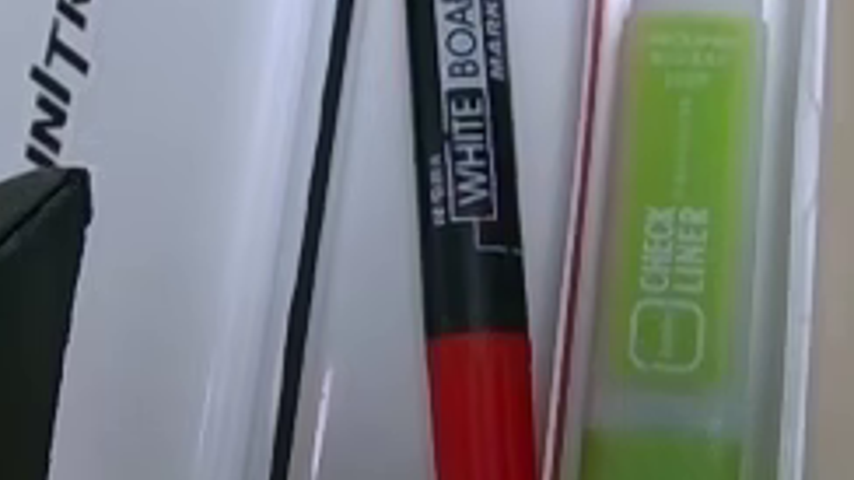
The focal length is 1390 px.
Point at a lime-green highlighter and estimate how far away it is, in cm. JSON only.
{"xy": [673, 334], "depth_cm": 22.3}
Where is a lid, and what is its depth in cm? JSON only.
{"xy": [54, 36], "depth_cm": 22.0}
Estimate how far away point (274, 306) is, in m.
0.242
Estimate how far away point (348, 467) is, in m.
0.238
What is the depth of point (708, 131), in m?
0.232
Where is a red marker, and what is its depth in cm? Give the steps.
Position in the image: (460, 236)
Opposite edges: (419, 197), (517, 191)
Apparent span = √((517 - 419)² + (197 - 191)²) = 98 px
True span ≈ 1.7 cm
Distance = focal length · true span / apparent span = 1390 · 1.7 / 98 = 24.1 cm
